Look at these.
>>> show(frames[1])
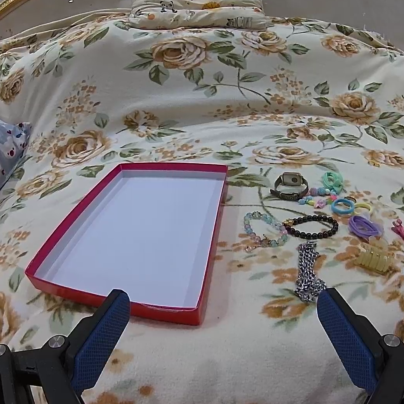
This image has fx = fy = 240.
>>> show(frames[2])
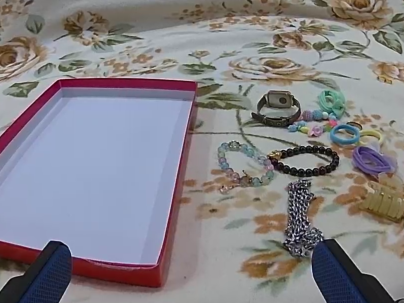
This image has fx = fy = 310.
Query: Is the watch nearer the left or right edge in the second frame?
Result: right
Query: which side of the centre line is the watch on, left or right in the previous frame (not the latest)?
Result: right
